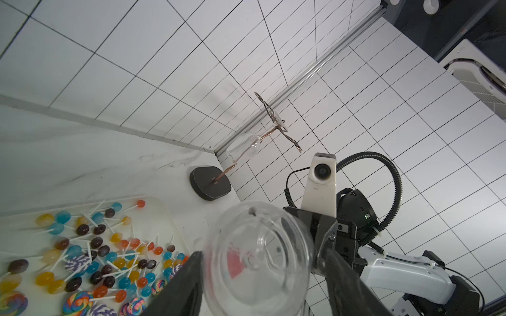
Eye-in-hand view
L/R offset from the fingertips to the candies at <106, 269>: Left by 225 millimetres
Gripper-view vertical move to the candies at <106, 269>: Down
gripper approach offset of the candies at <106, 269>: 99 millimetres
